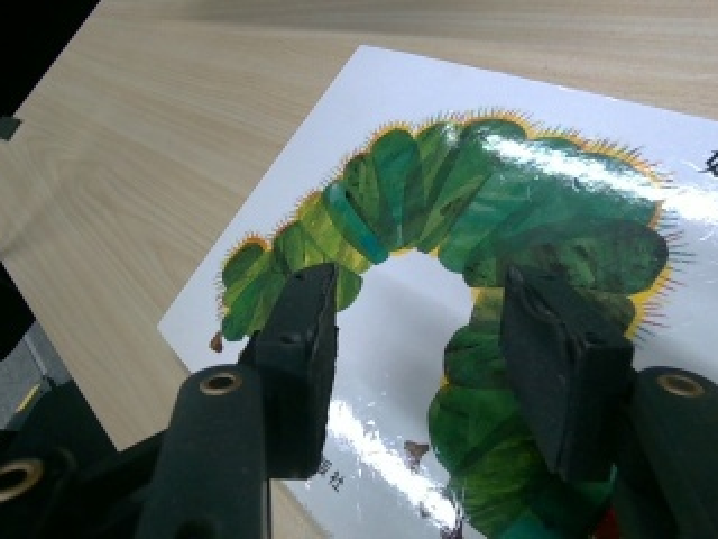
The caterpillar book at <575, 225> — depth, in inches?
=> Roughly 4.5 in.
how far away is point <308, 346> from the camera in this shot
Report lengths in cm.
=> Roughly 7.4 cm.
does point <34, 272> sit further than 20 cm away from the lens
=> Yes
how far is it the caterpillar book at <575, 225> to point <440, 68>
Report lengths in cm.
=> Straight line: 7.5 cm.
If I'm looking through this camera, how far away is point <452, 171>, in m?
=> Estimated at 0.138 m.
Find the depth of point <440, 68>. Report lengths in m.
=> Depth: 0.158 m.
